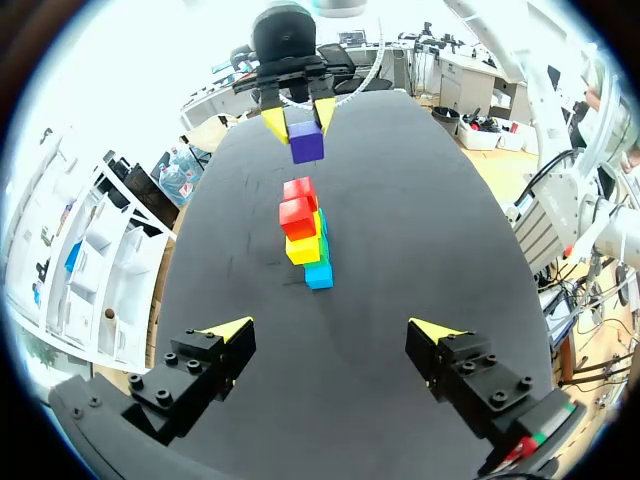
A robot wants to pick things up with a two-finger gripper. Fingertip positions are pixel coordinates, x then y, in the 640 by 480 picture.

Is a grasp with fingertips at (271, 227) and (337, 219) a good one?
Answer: Yes

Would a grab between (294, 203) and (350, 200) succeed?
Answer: No

